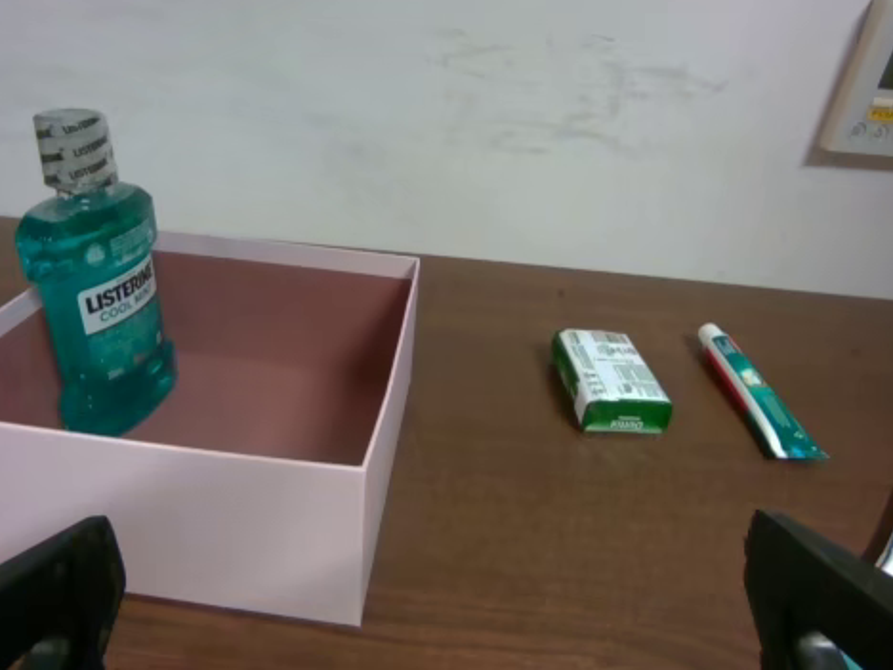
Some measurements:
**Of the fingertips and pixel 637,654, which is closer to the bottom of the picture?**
pixel 637,654

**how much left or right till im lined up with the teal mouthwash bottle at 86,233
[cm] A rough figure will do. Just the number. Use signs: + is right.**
-16

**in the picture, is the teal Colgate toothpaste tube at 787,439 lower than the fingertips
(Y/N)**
N

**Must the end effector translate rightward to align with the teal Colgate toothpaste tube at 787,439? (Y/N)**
Y

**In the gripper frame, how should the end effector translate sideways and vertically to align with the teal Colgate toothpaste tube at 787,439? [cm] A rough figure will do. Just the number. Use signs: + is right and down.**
(23, 16)

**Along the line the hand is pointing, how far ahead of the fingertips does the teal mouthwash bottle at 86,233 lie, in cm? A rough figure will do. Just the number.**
21

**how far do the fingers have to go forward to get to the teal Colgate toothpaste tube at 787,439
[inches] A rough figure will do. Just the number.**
10

